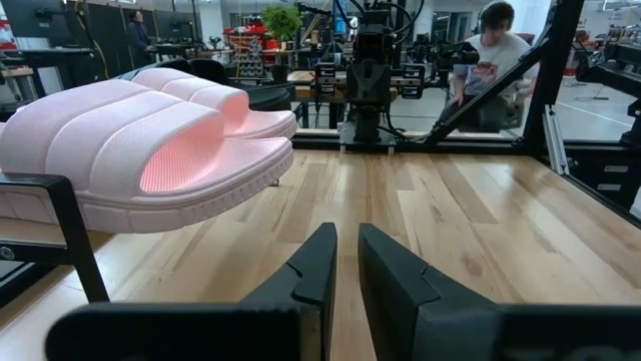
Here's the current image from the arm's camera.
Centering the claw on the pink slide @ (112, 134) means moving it 115mm left and 23mm up.
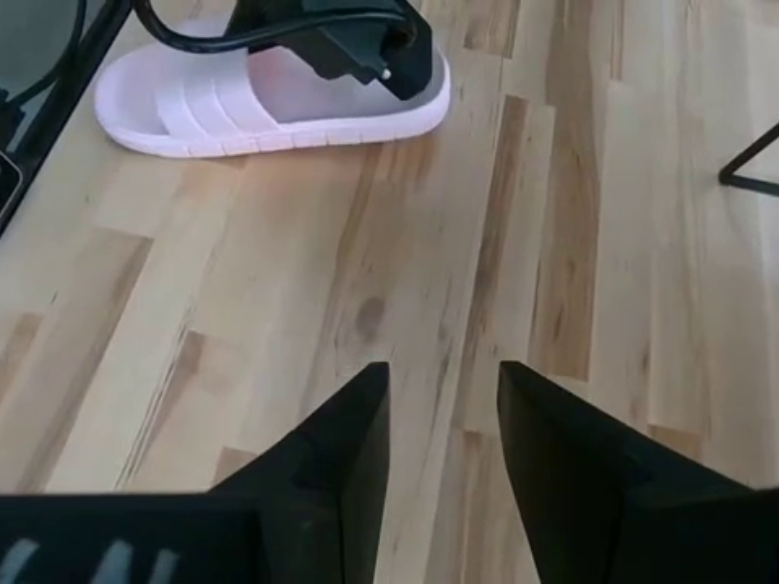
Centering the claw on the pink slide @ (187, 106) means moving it 156mm left and 50mm up.
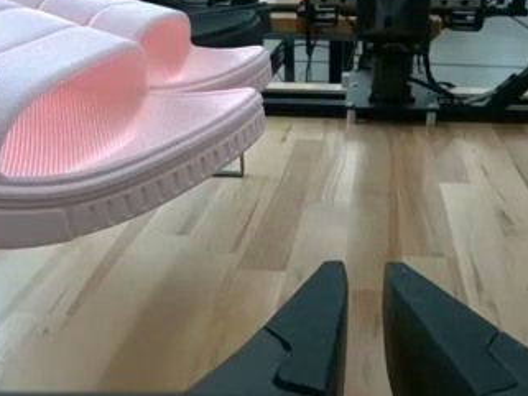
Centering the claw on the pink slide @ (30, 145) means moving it 97mm left and 16mm up.
